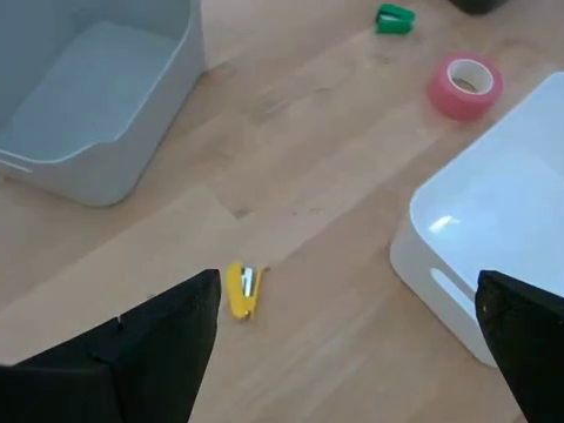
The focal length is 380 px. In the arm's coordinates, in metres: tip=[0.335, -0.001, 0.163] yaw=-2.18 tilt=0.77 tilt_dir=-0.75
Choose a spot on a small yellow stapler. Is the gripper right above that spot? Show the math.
Small yellow stapler: pixel (242, 276)
Where the gripper would land: (291, 341)
Gap right in the image ≈ -0.036 m
Gap up in the image ≈ 0.042 m
Image right, in the arm's axes = (cos(yaw), sin(yaw)) = (cos(-2.18), sin(-2.18)) = (-0.572, -0.820)
Image up, in the arm's axes = (-sin(yaw), cos(yaw)) = (0.820, -0.572)
Move = gap right × image right + gap up × image up = -0.036 × (-0.572, -0.820) + 0.042 × (0.820, -0.572) = (0.055, 0.005) m
Goal = tip + move = (0.335, -0.001) + (0.055, 0.005) = (0.390, 0.004) m
Distance to move = √(0.055² + 0.005²) = 0.055 m
Lined up (within 0.02 m)? 0.055 ≥ 0.02, so no
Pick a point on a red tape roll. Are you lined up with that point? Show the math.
Red tape roll: pixel (464, 88)
Where the gripper would land: (291, 341)
Gap right in the image ≈ 0.157 m
Gap up in the image ≈ 0.227 m
Image right, in the arm's axes = (cos(yaw), sin(yaw)) = (cos(-2.18), sin(-2.18)) = (-0.572, -0.820)
Image up, in the arm's axes = (-sin(yaw), cos(yaw)) = (0.820, -0.572)
Move = gap right × image right + gap up × image up = 0.157 × (-0.572, -0.820) + 0.227 × (0.820, -0.572) = (0.096, -0.259) m
Goal = tip + move = (0.335, -0.001) + (0.096, -0.259) = (0.431, -0.260) m
Distance to move = √(0.096² + (-0.259)²) = 0.276 m
Lined up (within 0.02 m)? 0.276 ≥ 0.02, so no
